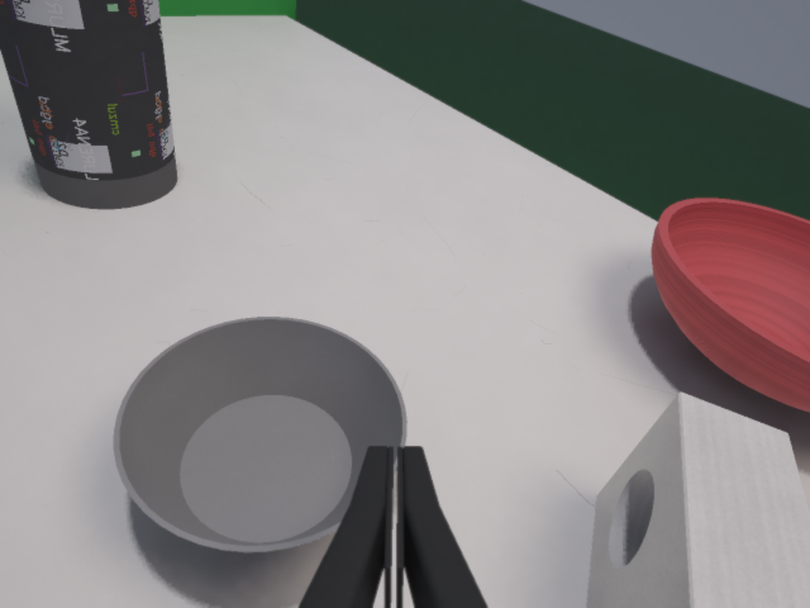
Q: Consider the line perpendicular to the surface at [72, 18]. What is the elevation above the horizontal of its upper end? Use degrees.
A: 0
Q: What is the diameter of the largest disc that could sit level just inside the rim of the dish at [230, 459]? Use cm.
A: 7.3
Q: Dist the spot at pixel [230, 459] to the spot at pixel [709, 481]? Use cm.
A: 12.7
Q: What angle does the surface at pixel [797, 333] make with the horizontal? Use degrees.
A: 30
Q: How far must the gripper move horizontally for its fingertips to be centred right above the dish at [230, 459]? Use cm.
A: 4.5
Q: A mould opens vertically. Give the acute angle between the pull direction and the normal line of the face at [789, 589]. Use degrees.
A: 0
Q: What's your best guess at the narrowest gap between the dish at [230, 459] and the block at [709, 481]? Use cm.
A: 6.1
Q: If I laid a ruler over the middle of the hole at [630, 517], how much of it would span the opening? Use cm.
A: 2.7
